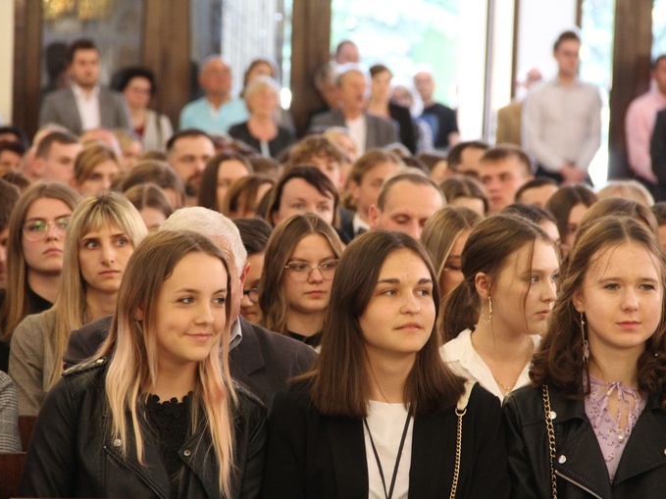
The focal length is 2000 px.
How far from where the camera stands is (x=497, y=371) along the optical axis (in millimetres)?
6328

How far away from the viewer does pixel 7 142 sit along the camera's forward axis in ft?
48.4

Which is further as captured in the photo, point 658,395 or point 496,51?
point 496,51

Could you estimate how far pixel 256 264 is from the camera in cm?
776

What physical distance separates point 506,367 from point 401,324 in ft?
3.69

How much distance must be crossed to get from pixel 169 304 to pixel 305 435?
1.64 ft

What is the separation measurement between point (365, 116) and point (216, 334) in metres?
12.2

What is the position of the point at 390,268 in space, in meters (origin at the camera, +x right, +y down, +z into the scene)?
(0.16, 0.05, 5.41)

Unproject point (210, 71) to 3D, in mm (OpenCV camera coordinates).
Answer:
(-1104, -1607, 17967)

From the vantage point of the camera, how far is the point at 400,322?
533 cm

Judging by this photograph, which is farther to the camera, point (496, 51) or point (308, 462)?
point (496, 51)

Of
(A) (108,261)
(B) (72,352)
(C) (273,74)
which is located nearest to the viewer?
(B) (72,352)

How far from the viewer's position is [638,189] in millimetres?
11011

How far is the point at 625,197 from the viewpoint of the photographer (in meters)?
9.85

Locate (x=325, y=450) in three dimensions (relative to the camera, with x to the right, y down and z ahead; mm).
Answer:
(-21, 527, 5232)

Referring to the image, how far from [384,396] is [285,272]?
1997 mm

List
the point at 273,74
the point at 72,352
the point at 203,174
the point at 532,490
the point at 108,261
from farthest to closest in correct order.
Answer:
the point at 273,74, the point at 203,174, the point at 108,261, the point at 72,352, the point at 532,490

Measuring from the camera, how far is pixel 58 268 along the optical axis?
26.2 feet

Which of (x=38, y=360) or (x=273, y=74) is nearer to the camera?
(x=38, y=360)

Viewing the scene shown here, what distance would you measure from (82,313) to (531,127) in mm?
10814

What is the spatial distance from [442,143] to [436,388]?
14693mm

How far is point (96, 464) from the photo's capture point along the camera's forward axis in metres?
5.07

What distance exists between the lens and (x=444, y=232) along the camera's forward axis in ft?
25.9
